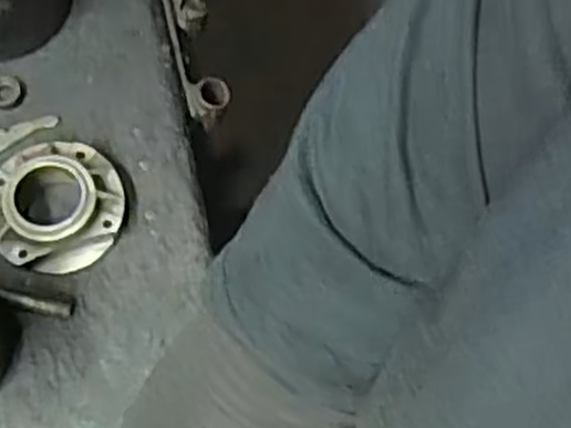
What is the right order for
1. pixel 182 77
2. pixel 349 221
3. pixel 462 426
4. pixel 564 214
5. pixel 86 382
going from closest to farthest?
1. pixel 564 214
2. pixel 462 426
3. pixel 349 221
4. pixel 86 382
5. pixel 182 77

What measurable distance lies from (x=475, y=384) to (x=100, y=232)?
383 mm

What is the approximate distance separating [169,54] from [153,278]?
0.17 m

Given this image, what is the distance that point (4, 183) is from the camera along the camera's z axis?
0.56 m

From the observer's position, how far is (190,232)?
0.57m

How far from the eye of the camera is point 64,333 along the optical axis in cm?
54.4

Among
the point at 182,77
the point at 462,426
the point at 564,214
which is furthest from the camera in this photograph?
the point at 182,77

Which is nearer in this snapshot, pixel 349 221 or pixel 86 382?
pixel 349 221

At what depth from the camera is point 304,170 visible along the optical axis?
274 millimetres

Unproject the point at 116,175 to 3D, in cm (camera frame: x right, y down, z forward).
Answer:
(-11.3, -2.5, 56.8)

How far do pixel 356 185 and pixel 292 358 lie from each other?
0.07 metres

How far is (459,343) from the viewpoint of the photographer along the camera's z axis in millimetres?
214

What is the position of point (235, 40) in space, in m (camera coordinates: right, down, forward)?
(-0.094, -0.324, 1.611)

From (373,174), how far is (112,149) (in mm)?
368

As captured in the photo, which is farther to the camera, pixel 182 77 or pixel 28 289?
pixel 182 77

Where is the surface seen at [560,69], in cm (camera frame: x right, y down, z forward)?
(6.6, -3.4, 20.4)

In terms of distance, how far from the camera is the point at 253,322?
0.958ft

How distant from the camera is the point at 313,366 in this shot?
0.967 feet

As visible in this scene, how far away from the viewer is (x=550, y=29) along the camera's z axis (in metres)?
0.21

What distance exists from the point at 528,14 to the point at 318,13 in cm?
141.8

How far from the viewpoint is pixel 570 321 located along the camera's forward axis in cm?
19.1

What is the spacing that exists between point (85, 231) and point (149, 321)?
71 mm

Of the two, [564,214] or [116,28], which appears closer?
[564,214]
